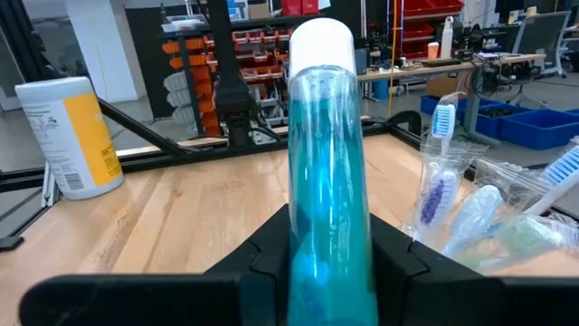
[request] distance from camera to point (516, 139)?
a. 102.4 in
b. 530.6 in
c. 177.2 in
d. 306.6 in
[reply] a
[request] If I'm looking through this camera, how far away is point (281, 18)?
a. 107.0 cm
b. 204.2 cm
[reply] b
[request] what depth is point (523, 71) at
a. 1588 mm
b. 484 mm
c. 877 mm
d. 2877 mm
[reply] d
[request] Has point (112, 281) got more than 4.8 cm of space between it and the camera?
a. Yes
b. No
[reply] b
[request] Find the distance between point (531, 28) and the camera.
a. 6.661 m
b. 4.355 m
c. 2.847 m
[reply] c
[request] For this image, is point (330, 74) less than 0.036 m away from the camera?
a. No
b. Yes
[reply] a
